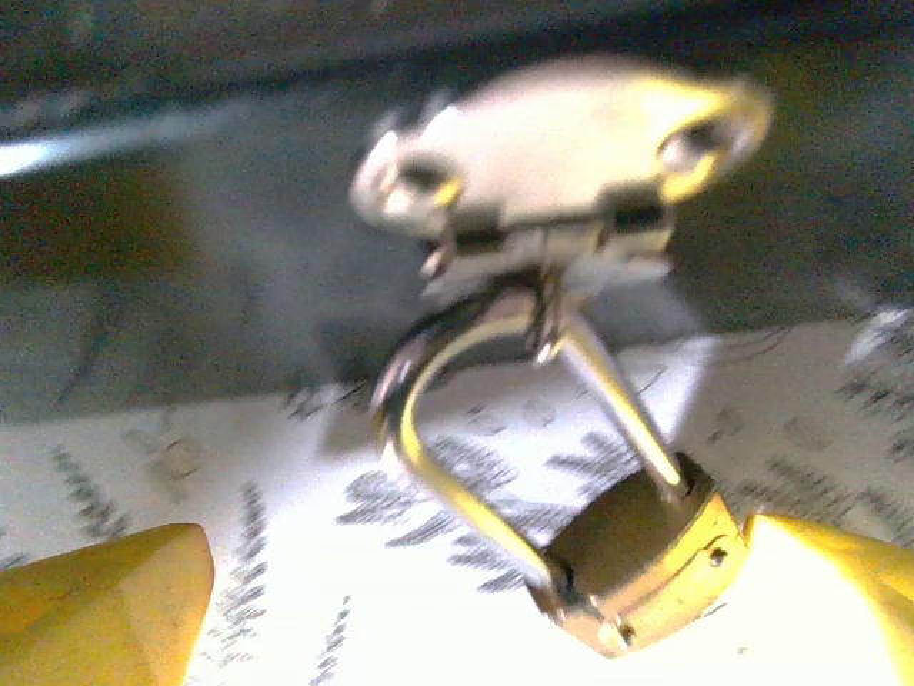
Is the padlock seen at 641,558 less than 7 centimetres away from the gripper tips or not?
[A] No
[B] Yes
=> [B]
